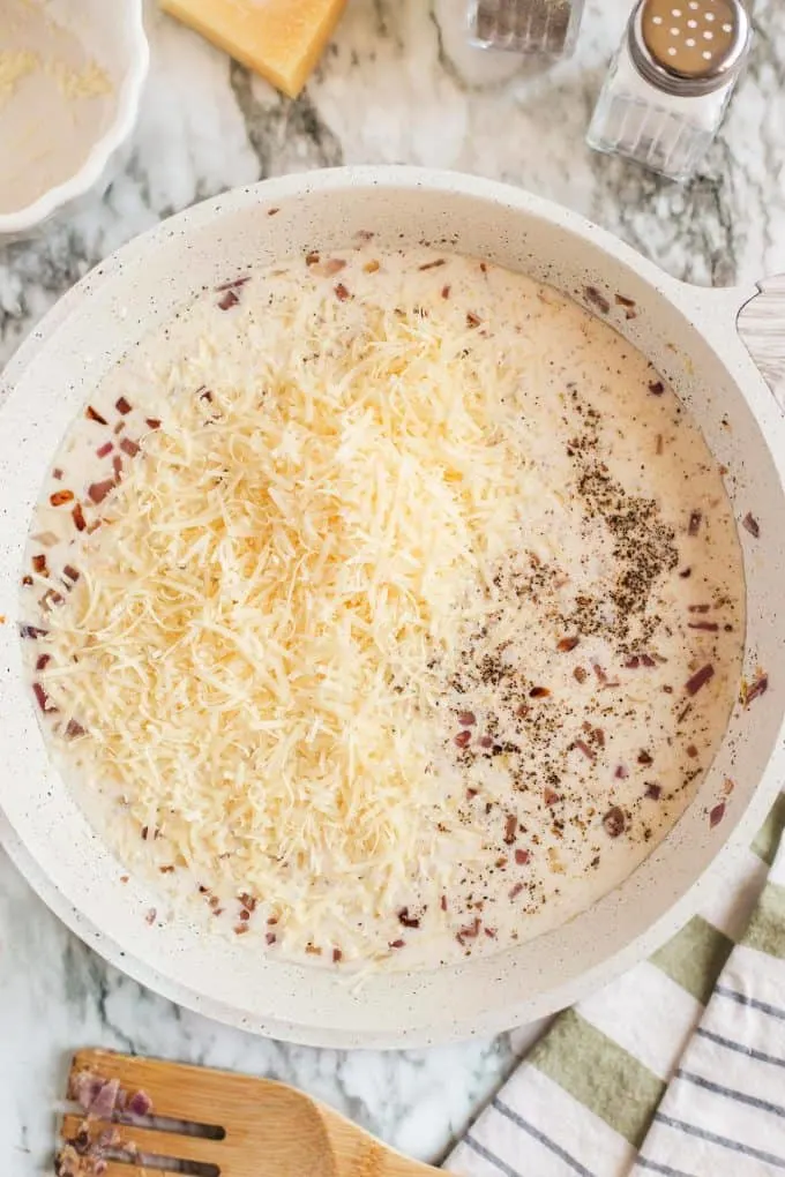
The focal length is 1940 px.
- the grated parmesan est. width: 5 in
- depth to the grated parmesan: 24 in
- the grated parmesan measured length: 8 in
